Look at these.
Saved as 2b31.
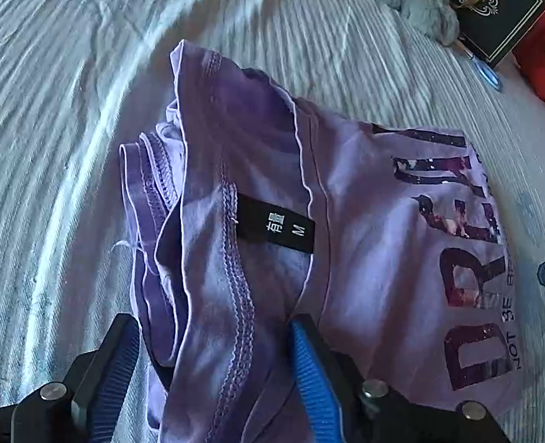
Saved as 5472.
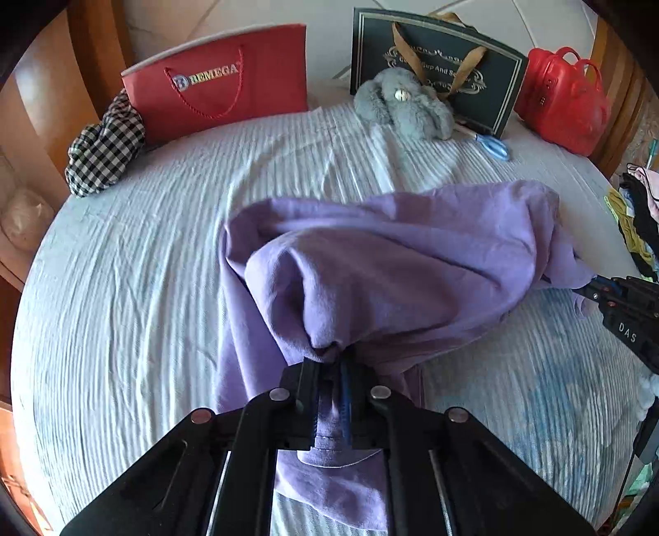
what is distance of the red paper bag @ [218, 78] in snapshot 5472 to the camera 243 mm.
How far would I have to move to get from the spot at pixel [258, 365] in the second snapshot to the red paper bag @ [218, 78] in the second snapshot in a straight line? Approximately 362 mm.
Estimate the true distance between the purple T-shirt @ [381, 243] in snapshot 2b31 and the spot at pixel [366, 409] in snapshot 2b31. Straight line: 101 mm.
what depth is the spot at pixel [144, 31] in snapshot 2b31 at The camera is 217 mm from the spot at pixel [144, 31] in snapshot 2b31.
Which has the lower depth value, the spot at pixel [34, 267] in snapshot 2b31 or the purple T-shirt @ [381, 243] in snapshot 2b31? Going with the spot at pixel [34, 267] in snapshot 2b31.
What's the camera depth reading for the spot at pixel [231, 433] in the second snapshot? Close to 65 mm.
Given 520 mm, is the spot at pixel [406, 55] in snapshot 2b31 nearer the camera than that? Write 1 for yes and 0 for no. 1
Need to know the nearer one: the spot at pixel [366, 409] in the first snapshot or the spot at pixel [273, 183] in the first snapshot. That would be the spot at pixel [366, 409] in the first snapshot.
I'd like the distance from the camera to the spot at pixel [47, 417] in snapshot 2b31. It's about 56 mm away.
